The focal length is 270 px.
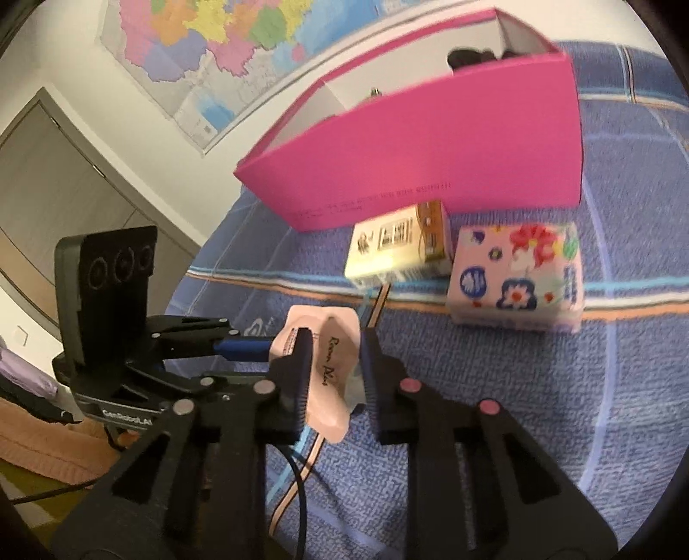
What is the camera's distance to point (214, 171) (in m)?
0.709

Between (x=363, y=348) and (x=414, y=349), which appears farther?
(x=414, y=349)

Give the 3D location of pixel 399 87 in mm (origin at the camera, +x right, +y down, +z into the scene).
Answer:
(87, -251, 292)

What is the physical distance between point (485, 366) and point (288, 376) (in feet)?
0.299

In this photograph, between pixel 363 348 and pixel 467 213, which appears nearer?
pixel 363 348

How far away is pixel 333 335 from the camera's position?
0.118 meters

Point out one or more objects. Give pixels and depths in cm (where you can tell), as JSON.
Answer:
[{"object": "flowered tissue pack", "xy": [516, 275], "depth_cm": 9.7}, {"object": "open pink box", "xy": [430, 150], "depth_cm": 12.7}, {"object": "map", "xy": [206, 43]}, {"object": "pale pink hand cream packet", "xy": [331, 366], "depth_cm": 11.4}]

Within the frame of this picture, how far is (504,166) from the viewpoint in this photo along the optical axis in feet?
0.366

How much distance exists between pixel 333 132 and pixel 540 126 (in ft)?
0.383

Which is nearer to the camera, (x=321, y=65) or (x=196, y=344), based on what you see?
(x=196, y=344)

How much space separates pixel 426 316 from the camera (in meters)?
0.140

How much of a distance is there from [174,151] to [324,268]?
0.812m

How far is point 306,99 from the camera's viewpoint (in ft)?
1.051

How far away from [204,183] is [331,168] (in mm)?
798

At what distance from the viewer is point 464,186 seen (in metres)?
0.135

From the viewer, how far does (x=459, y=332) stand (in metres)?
0.123

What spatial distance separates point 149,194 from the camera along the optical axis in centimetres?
99.8

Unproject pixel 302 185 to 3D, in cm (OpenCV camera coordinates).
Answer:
(-2.6, -6.5, 19.5)
